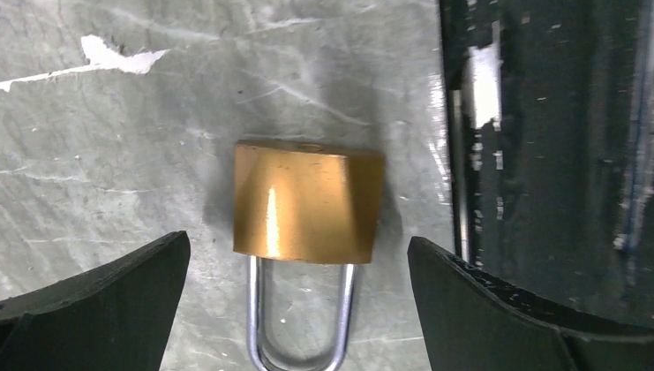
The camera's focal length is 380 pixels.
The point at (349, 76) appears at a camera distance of 0.147 meters.
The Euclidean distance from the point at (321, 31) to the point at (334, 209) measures 0.066 meters.
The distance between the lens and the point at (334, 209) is 0.143 meters.
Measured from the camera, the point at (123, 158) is 0.155 meters away.
